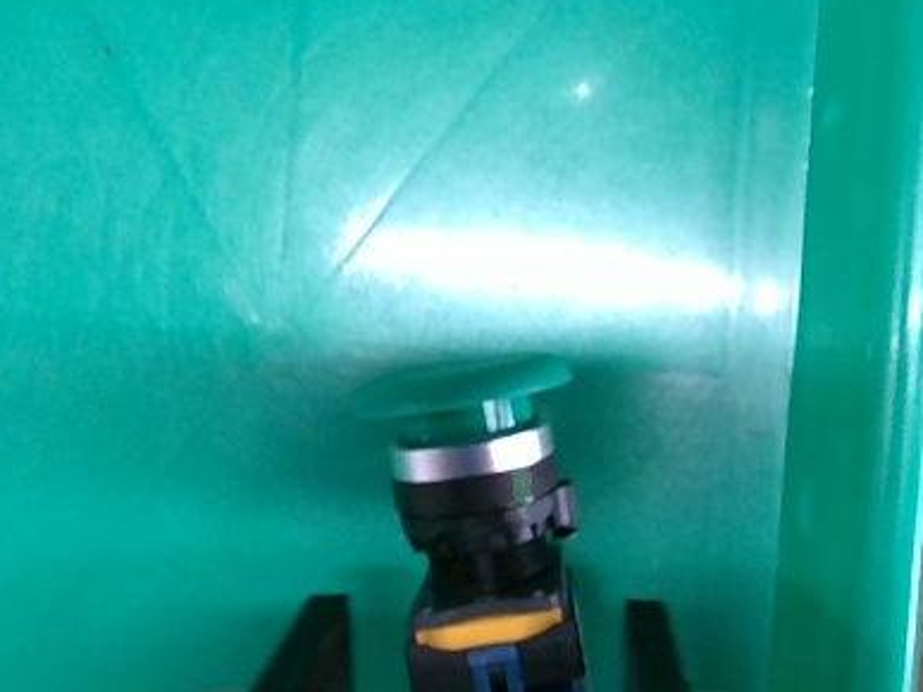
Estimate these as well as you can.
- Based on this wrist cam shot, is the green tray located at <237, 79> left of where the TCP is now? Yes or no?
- Yes.
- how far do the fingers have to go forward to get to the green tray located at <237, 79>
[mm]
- 38 millimeters.
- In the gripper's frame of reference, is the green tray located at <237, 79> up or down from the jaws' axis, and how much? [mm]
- Up 105 millimeters.
